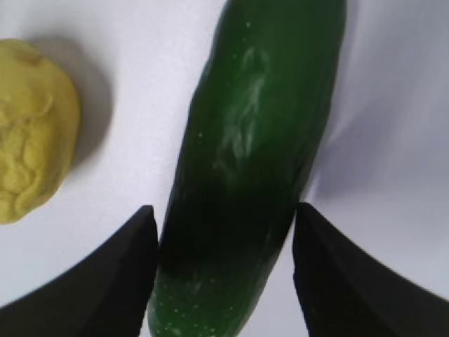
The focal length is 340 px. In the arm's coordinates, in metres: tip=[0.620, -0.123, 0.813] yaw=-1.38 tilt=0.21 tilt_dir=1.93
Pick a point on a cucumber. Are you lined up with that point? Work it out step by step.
Cucumber: pixel (259, 154)
Going straight down, the gripper lands at: (222, 227)
Gap right in the image ≈ 0.012 m
Gap up in the image ≈ 0.035 m
Image right, in the arm's axes = (cos(yaw), sin(yaw)) = (cos(-1.38), sin(-1.38)) = (0.190, -0.982)
Image up, in the arm's axes = (-sin(yaw), cos(yaw)) = (0.982, 0.190)
Move = gap right · image right + gap up · image up = 0.012 · (0.190, -0.982) + 0.035 · (0.982, 0.190) = (0.037, -0.005) m
New position = tip + move = (0.620, -0.123) + (0.037, -0.005) = (0.657, -0.128) m
Length of the move = √(0.037² + (-0.005)²) = 0.037 m
Lined up (within 0.02 m)? 0.037 ≥ 0.02, so no
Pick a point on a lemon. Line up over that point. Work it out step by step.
Lemon: pixel (28, 133)
Going straight down, the gripper lands at: (222, 227)
Gap right in the image ≈ -0.063 m
Gap up in the image ≈ 0.034 m
Image right, in the arm's axes = (cos(yaw), sin(yaw)) = (cos(-1.38), sin(-1.38)) = (0.190, -0.982)
Image up, in the arm's axes = (-sin(yaw), cos(yaw)) = (0.982, 0.190)
Move = gap right · image right + gap up · image up = -0.063 · (0.190, -0.982) + 0.034 · (0.982, 0.190) = (0.021, 0.068) m
New position = tip + move = (0.620, -0.123) + (0.021, 0.068) = (0.641, -0.055) m
Length of the move = √(0.021² + 0.068²) = 0.071 m
Lined up before moving (within 0.02 m)? 0.071 ≥ 0.02, so no
